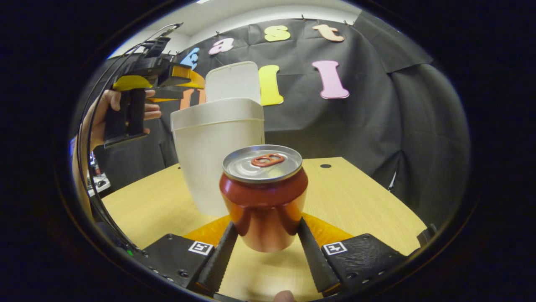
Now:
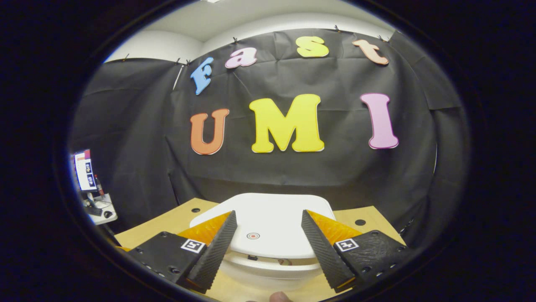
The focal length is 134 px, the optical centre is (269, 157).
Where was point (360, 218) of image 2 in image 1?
[326, 163]
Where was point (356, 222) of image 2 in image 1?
[321, 165]
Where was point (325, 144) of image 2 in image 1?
[284, 98]
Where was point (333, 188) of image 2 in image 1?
[294, 132]
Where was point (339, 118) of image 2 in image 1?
[295, 79]
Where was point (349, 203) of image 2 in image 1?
[312, 146]
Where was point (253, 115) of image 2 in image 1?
hidden
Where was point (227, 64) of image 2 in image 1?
[210, 52]
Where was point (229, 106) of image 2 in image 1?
hidden
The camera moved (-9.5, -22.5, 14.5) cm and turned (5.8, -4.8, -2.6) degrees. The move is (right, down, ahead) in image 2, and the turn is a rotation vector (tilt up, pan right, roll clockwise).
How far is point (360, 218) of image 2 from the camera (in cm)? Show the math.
Same point in image 1: (326, 163)
Lens distortion: too large to triangulate
Depth: about 46.3 cm
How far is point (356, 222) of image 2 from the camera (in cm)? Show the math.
Same point in image 1: (321, 165)
Lens distortion: too large to triangulate
Depth: about 44.4 cm
